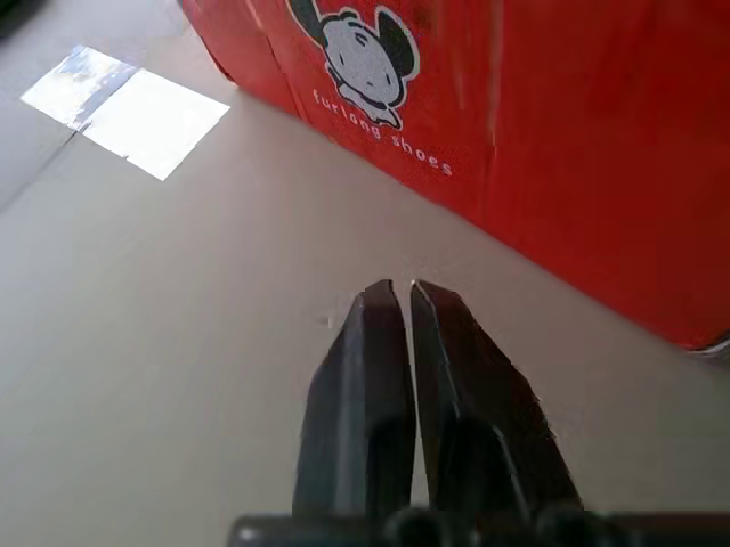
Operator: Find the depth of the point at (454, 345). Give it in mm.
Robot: 71 mm
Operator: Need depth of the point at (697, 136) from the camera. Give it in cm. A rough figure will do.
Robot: 8 cm
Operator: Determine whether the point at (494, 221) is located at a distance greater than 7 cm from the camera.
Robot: yes
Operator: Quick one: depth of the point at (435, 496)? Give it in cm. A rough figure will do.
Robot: 7 cm
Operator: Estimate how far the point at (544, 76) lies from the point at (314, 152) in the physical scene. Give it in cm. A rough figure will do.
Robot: 11 cm
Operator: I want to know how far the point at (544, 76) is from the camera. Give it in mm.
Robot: 89 mm
